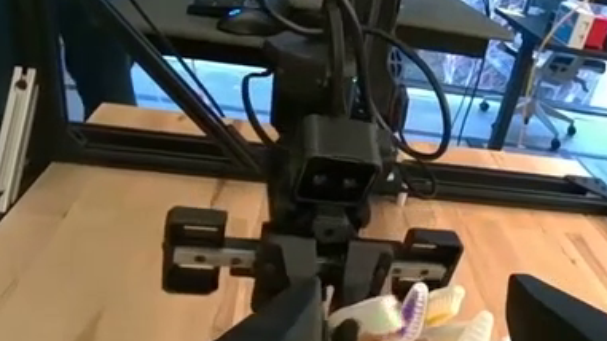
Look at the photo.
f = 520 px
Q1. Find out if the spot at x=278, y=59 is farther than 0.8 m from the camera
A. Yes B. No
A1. B

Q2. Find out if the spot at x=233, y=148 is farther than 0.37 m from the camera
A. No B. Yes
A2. B

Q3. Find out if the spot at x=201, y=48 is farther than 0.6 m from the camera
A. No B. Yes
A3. B

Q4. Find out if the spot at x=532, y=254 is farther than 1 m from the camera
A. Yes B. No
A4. B

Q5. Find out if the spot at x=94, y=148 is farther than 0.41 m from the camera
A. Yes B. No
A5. A

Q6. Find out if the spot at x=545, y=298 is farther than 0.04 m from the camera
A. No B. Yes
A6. B

